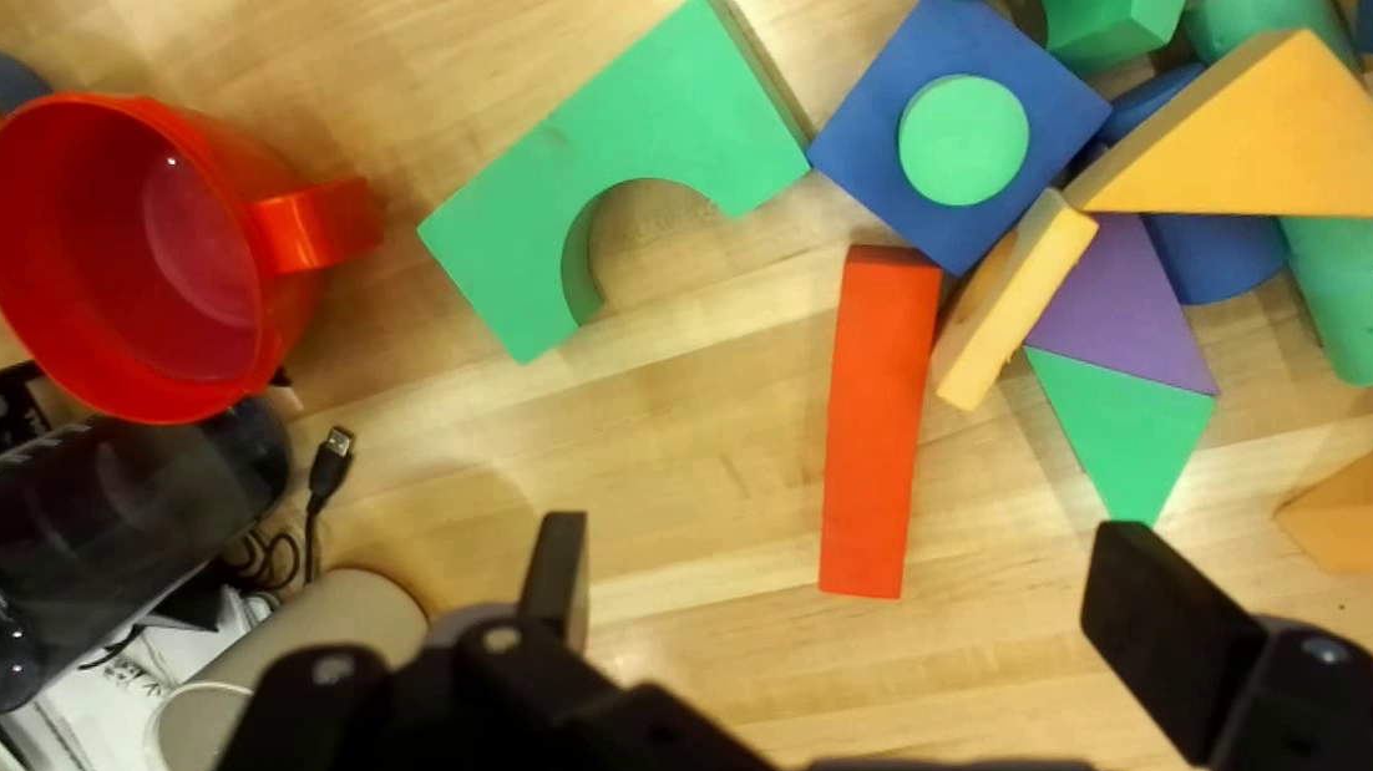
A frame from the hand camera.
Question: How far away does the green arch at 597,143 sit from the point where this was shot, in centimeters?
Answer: 35.5cm

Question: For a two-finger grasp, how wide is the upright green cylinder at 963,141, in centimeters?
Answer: 3.9cm

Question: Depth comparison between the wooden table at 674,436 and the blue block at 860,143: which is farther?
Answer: the wooden table

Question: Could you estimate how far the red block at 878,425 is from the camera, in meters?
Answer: 0.377m

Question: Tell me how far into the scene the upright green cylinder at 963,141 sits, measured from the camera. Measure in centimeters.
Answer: 28.2cm

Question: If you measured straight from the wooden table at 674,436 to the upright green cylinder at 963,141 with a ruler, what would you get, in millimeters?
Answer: 202mm

